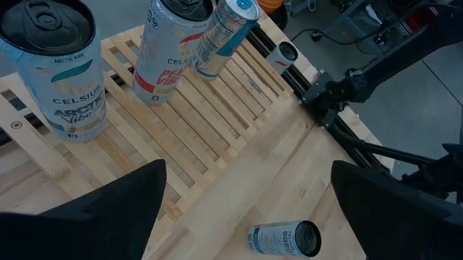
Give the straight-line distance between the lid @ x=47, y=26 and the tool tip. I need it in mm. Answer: 159 millimeters.
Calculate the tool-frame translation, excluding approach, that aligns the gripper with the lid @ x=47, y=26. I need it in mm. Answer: Left 128 millimeters, then up 68 millimeters.
